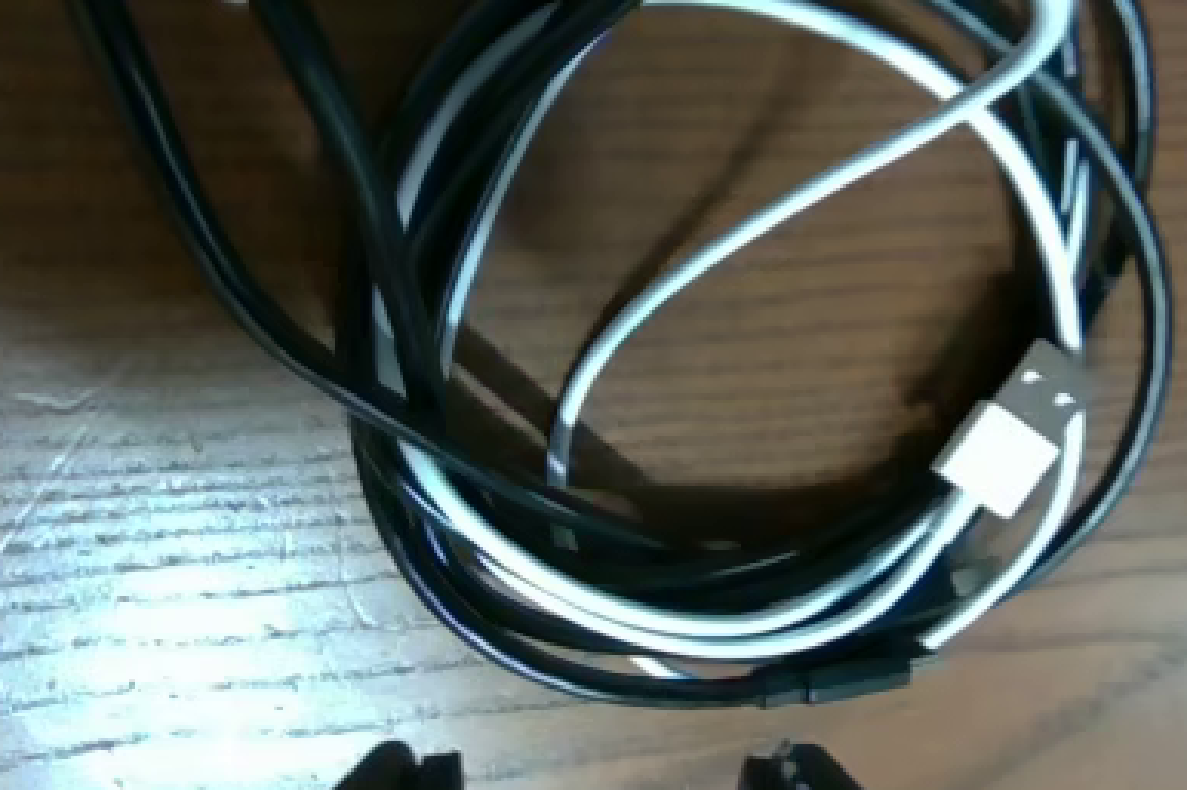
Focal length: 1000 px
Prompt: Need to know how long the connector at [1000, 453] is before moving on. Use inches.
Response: I make the connector at [1000, 453] about 1.1 in.

